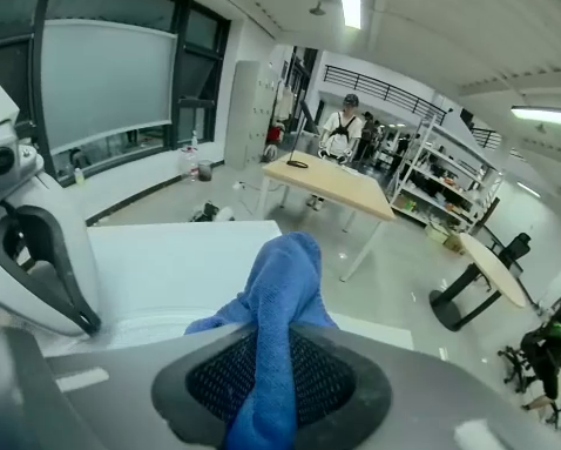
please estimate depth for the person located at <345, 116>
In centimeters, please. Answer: 196.5 centimeters.
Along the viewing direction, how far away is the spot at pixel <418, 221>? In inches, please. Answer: 128.3 inches.
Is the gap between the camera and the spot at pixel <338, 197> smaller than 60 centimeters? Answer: No.
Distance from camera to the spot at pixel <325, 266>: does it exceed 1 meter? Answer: Yes.
